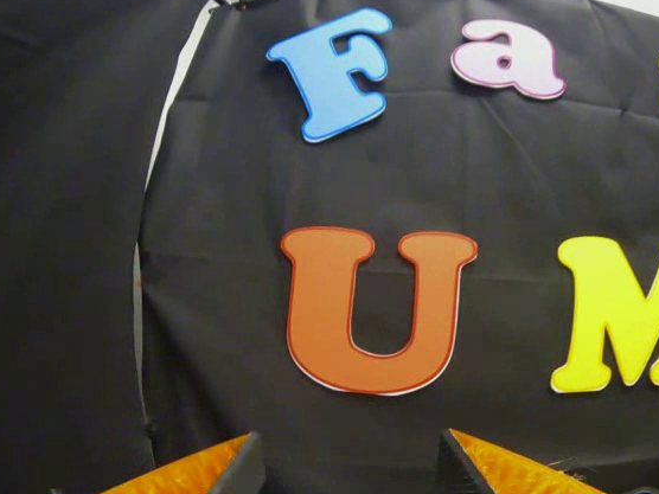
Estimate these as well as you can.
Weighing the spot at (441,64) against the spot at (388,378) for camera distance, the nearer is the spot at (388,378).
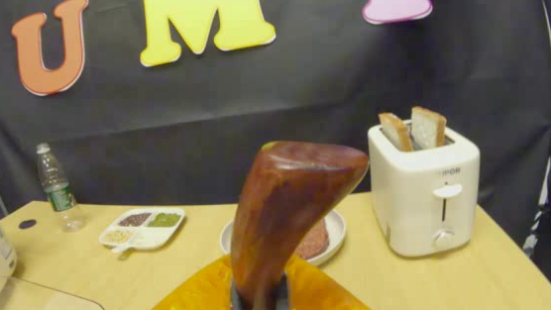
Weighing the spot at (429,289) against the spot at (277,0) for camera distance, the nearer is the spot at (429,289).
